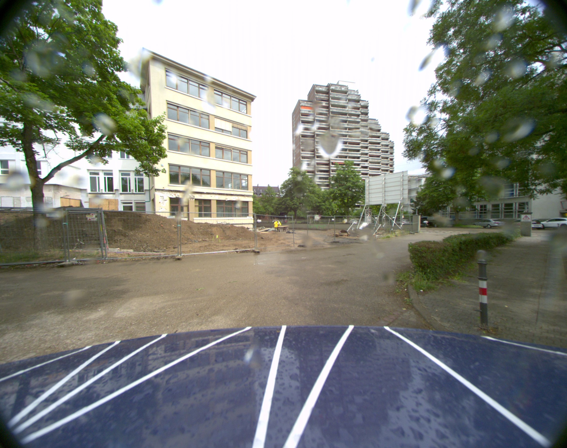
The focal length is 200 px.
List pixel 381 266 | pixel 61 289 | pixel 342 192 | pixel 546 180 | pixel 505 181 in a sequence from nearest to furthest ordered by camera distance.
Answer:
1. pixel 61 289
2. pixel 381 266
3. pixel 505 181
4. pixel 546 180
5. pixel 342 192

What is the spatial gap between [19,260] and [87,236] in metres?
3.16

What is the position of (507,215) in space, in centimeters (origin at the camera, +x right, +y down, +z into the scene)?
(3975, -191, 3553)

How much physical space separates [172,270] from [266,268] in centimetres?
344

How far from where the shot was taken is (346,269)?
727cm

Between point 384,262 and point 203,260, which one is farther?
point 203,260

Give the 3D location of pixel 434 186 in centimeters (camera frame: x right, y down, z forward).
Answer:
(2639, -690, 3497)

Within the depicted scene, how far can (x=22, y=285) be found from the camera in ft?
17.8

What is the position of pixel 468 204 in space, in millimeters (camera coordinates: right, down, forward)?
(31560, -3786, 34224)

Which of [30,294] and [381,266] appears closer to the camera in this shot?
[30,294]

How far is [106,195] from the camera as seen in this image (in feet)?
90.9

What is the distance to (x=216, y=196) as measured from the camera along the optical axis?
28214 mm

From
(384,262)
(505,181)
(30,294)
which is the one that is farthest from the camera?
(505,181)

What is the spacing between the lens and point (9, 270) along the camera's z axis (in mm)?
6726

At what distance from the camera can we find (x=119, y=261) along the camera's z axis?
840cm

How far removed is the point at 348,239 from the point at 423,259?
543 inches

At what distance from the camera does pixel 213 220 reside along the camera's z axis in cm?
2804

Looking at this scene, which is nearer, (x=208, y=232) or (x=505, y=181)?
(x=505, y=181)

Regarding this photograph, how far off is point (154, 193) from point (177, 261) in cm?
1989

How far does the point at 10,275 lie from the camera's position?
6323mm

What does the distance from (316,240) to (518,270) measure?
1356cm

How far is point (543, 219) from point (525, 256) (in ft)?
137

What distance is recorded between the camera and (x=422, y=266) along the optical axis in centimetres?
499
